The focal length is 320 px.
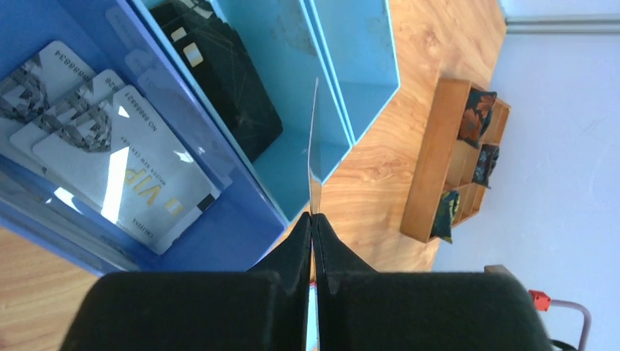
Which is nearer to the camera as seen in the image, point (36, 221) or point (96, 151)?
point (36, 221)

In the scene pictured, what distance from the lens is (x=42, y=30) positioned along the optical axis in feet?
0.452

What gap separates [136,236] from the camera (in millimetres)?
191

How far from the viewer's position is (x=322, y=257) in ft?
0.294

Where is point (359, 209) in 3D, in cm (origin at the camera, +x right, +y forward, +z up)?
(5.7, 41.1, -4.0)

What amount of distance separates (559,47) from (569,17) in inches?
2.22

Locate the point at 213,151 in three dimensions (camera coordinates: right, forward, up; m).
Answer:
(-0.053, 0.164, 0.014)

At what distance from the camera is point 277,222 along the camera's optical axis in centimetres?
18.7

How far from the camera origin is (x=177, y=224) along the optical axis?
20.9 centimetres

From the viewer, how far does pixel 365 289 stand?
0.033m

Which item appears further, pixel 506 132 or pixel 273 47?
pixel 506 132

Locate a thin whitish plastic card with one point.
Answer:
(314, 146)

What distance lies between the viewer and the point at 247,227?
203mm

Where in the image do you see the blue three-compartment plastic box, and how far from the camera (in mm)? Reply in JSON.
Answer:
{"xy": [248, 219], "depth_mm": 206}

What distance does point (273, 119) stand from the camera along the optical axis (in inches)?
9.61

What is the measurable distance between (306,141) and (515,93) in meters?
0.697

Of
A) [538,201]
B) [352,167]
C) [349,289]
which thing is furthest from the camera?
[538,201]

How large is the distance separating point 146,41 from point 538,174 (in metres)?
0.813

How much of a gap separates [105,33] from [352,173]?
28.4 cm
